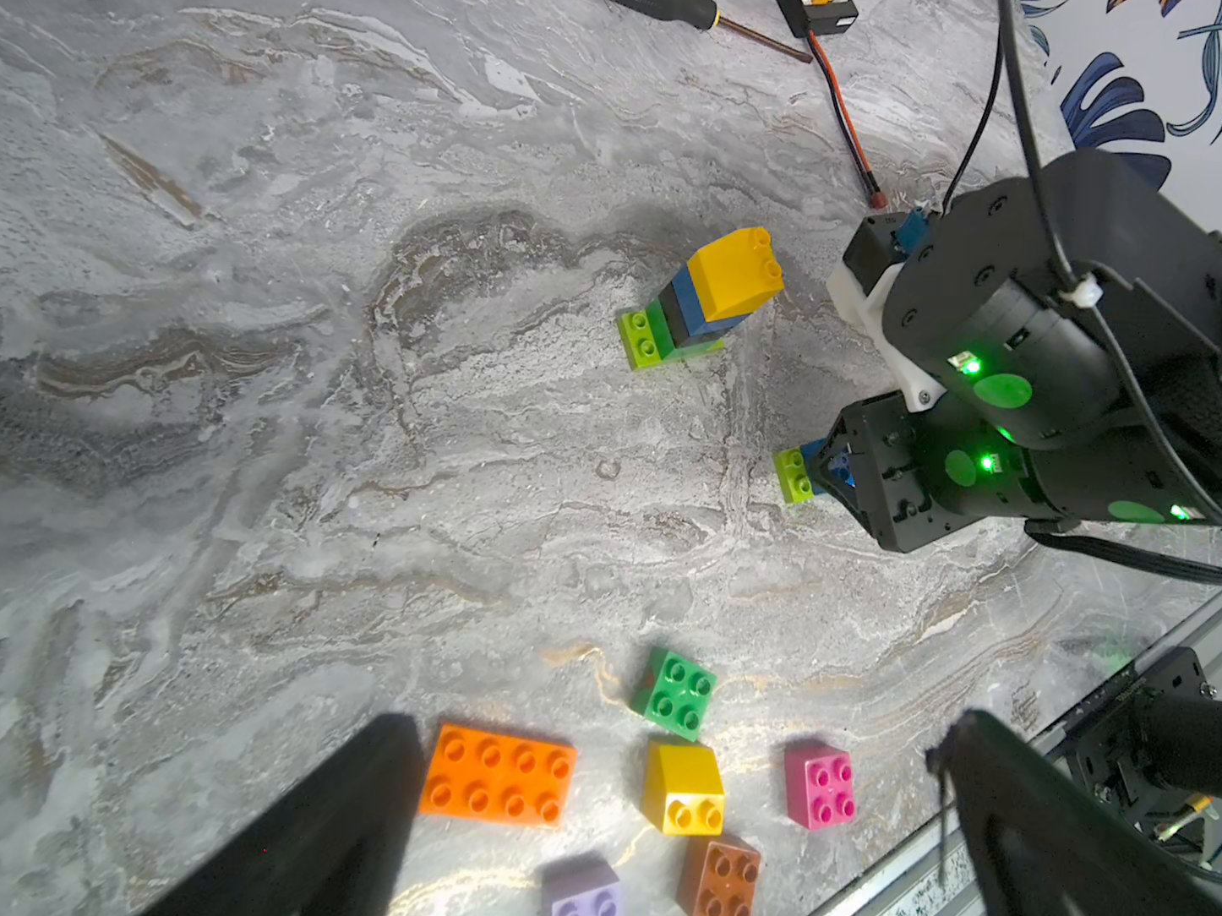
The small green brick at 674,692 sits 290 millimetres from the camera.
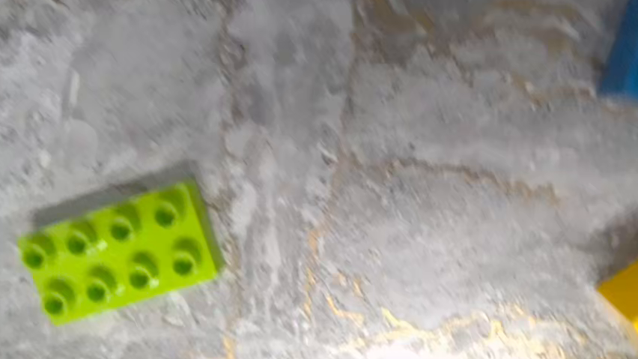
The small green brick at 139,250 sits 169 millimetres from the camera.
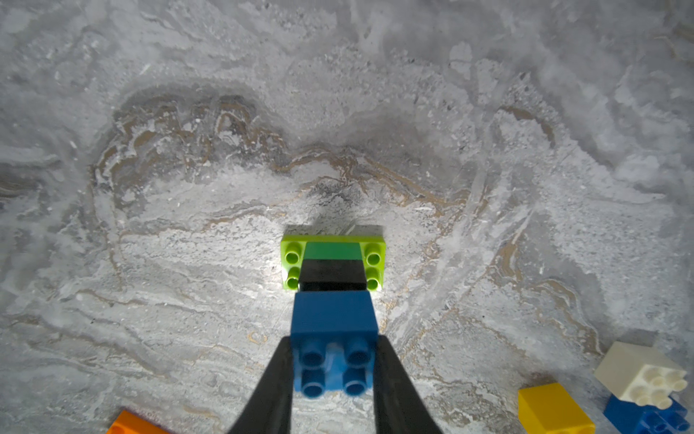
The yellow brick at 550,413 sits 176 millimetres from the camera.
